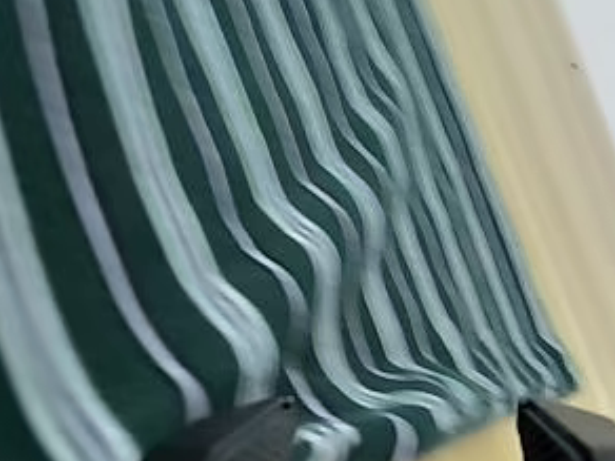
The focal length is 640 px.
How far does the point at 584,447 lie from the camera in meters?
0.068

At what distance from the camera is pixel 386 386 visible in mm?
205

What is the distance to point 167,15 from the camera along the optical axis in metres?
0.194

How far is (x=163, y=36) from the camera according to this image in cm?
18.7

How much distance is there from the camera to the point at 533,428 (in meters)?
0.081

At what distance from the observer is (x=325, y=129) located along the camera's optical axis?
0.248 meters

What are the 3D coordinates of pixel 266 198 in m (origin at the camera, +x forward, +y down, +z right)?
(0.196, -0.009, -0.012)

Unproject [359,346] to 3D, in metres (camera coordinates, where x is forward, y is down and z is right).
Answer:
(0.204, 0.037, 0.017)

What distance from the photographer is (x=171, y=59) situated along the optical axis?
0.615ft

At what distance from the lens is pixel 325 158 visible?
0.238 meters

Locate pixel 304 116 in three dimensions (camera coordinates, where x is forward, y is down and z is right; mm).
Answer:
(239, -39, -1)

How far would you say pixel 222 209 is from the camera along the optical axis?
0.580ft
